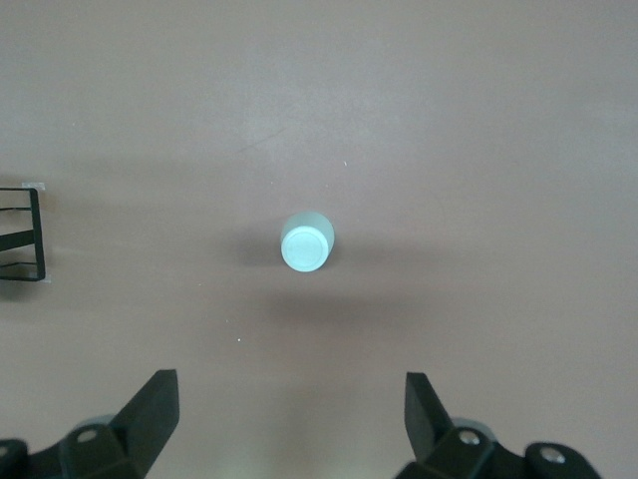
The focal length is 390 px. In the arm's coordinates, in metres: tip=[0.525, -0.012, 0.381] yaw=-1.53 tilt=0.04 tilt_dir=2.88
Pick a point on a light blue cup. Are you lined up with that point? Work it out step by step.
Light blue cup: at (309, 232)
Spot straight below the gripper: (312, 253)
Gap right in the image ~ -0.003 m
Gap up in the image ~ 0.025 m
Image right, in the arm's axes = (cos(yaw), sin(yaw)) = (cos(-1.53), sin(-1.53)) = (0.041, -0.999)
Image up, in the arm's axes = (-sin(yaw), cos(yaw)) = (0.999, 0.041)
Move = gap right * image right + gap up * image up = -0.003 * (0.041, -0.999) + 0.025 * (0.999, 0.041) = (0.025, 0.004) m
New position = tip + move = (0.525, -0.012) + (0.025, 0.004) = (0.550, -0.008) m
Distance to move = sqrt(0.025**2 + 0.004**2) = 0.025 m
Lined up (within 0.02 m)? 0.025 >= 0.02, so no
